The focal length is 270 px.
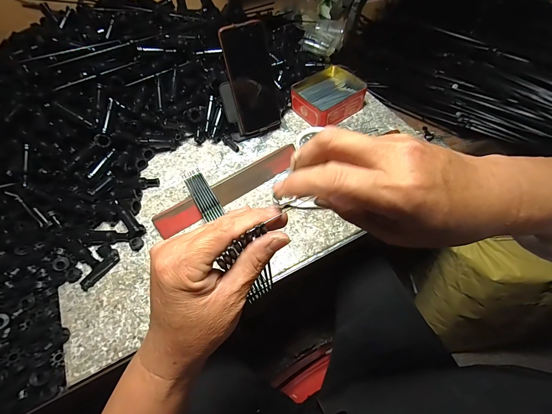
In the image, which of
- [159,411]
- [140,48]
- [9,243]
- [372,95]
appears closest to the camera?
[159,411]

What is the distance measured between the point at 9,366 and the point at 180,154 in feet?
1.24

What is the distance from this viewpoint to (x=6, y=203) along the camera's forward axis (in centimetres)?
42.6

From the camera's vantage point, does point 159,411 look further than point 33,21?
No

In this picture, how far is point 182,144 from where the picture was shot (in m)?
0.54

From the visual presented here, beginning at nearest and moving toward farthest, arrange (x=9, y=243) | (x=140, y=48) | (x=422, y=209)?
(x=422, y=209) → (x=9, y=243) → (x=140, y=48)

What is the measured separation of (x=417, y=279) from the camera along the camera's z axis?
2.682ft

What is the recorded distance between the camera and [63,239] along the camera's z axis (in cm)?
40.9

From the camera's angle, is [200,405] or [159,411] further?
[200,405]

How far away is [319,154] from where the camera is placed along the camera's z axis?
16.7 cm

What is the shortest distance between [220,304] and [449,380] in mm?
211

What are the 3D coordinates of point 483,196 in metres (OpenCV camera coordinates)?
(0.121, -0.006, 0.160)

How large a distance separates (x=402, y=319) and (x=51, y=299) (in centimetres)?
53.2

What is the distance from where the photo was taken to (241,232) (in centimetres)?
17.2

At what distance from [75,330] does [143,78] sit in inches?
16.86

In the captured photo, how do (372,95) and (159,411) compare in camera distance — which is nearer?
(159,411)

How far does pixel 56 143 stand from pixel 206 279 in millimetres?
474

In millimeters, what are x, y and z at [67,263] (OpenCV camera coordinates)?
(-300, 80, 392)

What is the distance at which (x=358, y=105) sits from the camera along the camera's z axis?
551 mm

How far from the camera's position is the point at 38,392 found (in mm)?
331

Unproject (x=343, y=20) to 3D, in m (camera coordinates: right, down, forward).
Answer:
(0.167, -0.464, 0.682)

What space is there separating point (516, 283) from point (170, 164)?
2.483 feet

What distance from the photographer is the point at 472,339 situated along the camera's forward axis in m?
0.80
